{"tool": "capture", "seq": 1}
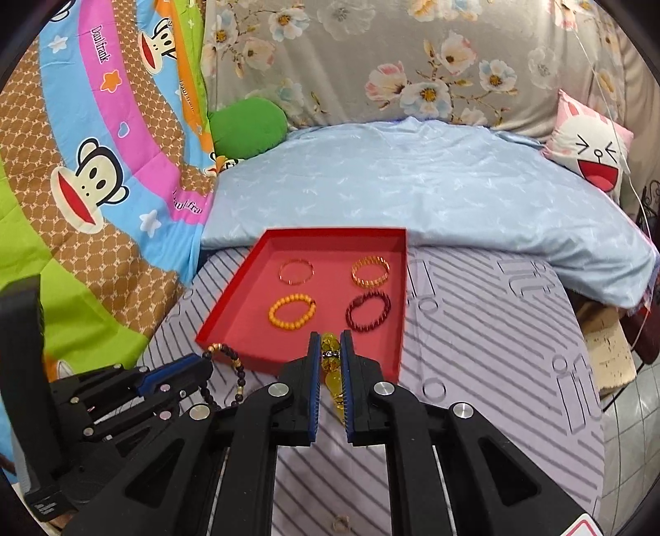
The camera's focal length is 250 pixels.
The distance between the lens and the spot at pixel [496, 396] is 21.2 cm.
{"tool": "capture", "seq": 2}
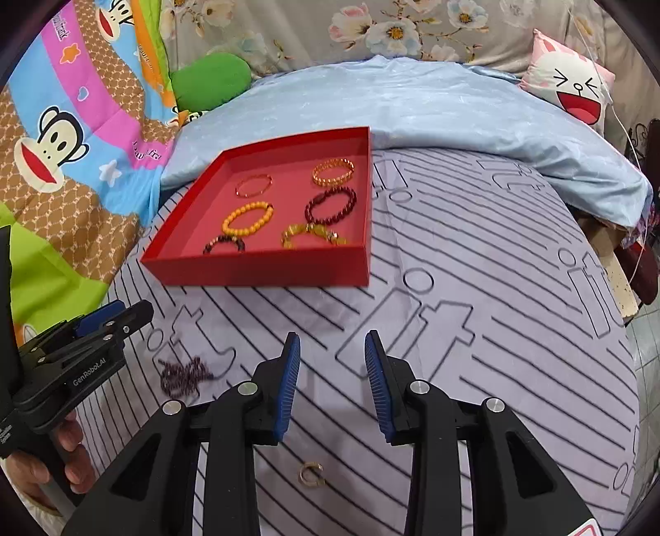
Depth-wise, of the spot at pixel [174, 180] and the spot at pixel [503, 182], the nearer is the spot at pixel [503, 182].
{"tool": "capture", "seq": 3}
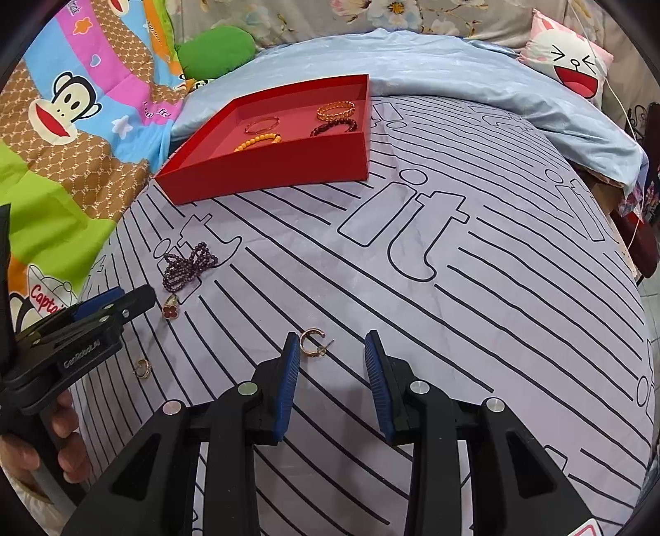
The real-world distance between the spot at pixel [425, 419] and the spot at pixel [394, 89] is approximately 44.2 cm.
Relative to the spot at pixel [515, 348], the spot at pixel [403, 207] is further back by 7.4 cm.
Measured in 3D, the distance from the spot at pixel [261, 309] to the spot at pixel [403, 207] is 13.4 cm.
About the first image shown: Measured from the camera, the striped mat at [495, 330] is 27.0 cm away.
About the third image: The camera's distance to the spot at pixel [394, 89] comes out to 32.5 cm.
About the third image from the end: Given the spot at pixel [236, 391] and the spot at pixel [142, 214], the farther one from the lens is the spot at pixel [142, 214].
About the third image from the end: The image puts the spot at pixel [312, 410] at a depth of 7.0 cm.
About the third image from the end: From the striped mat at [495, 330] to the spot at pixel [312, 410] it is 29.4 cm.
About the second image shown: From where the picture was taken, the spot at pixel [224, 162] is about 36.6 cm away.
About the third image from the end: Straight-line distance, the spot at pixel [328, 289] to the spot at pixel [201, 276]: 26.0 cm.
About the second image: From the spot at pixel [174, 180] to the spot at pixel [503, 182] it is 55.9 cm.
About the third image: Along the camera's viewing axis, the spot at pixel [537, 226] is 16.0 cm out.
